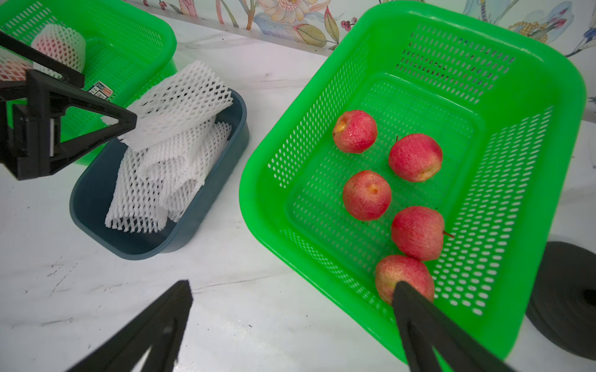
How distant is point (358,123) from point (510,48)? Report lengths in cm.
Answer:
Somewhere around 20.6 cm.
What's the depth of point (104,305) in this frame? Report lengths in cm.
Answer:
Maybe 28.1 cm.
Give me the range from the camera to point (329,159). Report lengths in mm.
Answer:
About 327 mm.
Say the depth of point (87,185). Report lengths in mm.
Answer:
Close to 282 mm.
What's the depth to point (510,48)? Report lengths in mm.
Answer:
Approximately 263 mm.
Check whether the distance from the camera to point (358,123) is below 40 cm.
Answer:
Yep
